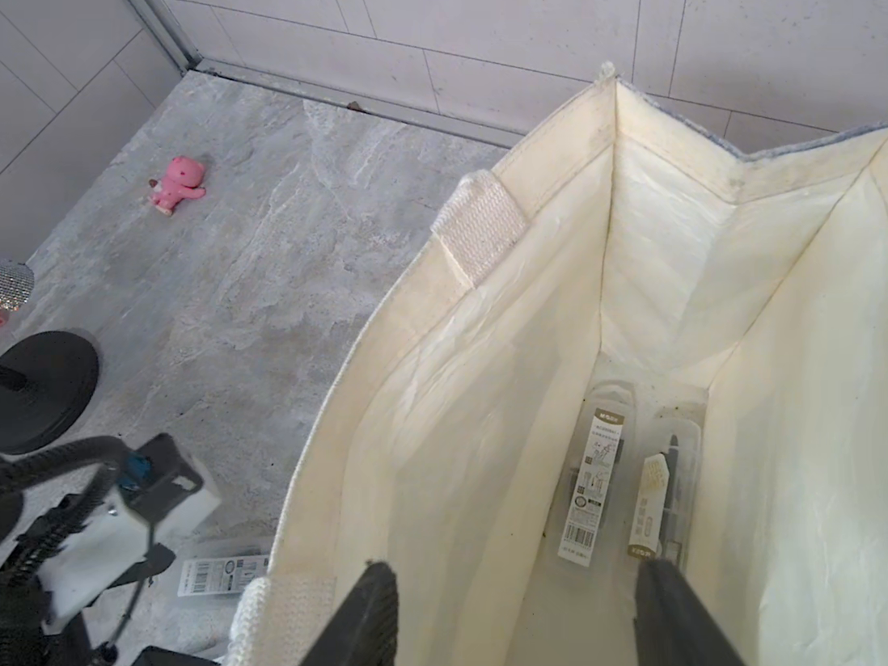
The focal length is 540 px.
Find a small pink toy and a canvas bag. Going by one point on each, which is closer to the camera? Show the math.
Small pink toy: at (183, 175), depth ≈ 61.5 cm
Canvas bag: at (782, 276), depth ≈ 32.9 cm
Compare the depths: 32.9 < 61.5
Answer: canvas bag
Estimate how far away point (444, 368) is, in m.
0.254
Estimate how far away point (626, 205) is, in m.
0.296
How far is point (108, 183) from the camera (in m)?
0.670
